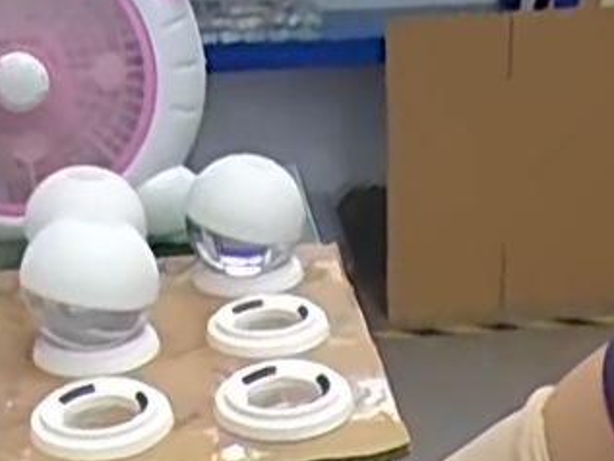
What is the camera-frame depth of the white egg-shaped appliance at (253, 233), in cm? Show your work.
Opposite edges: (244, 153), (244, 296)
Actual size across the view ≈ 9.1 cm
Size in pixels = 296 - 153 = 143 px
Focal length ≈ 1180 px
Distance = focal length * actual size / size in pixels = 1180 * 9.1 / 143 = 75.1 cm
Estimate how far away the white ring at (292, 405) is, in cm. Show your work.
Opposite edges: (213, 407), (354, 397)
Actual size across the view ≈ 7.4 cm
Size in pixels = sqrt((354 - 213)^2 + (407 - 397)^2) = 141 px
Distance = focal length * actual size / size in pixels = 1180 * 7.4 / 141 = 61.9 cm
